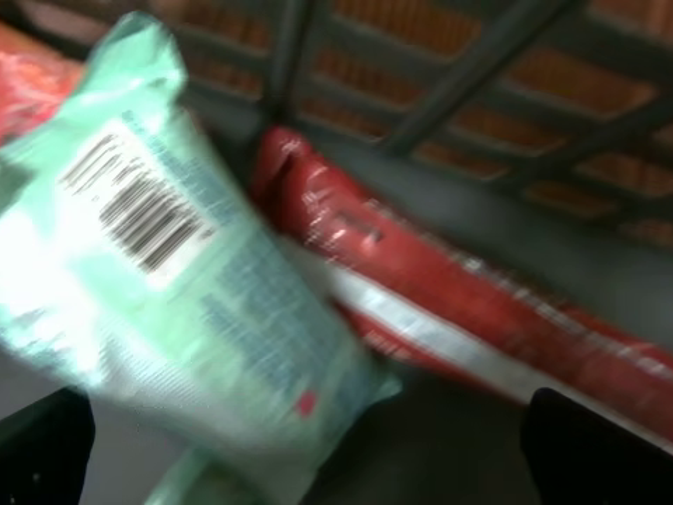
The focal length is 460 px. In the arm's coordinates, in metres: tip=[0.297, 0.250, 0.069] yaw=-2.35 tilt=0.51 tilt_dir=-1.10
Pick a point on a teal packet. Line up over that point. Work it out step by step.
Teal packet: pixel (75, 209)
Going straight down, the gripper lands at: (273, 361)
Error right in the image ~ -0.045 m
Error up in the image ~ 0.041 m
Image right, in the arm's axes = (cos(yaw), sin(yaw)) = (cos(-2.35), sin(-2.35)) = (-0.703, -0.711)
Image up, in the arm's axes = (-sin(yaw), cos(yaw)) = (0.711, -0.703)
Move = error right * image right + error up * image up = -0.045 * (-0.703, -0.711) + 0.041 * (0.711, -0.703) = (0.061, 0.003) m
New position = tip + move = (0.297, 0.250) + (0.061, 0.003) = (0.358, 0.253) m
Distance to move = sqrt(0.061**2 + 0.003**2) = 0.061 m
Already lined up (within 0.02 m)? 0.061 >= 0.02, so no
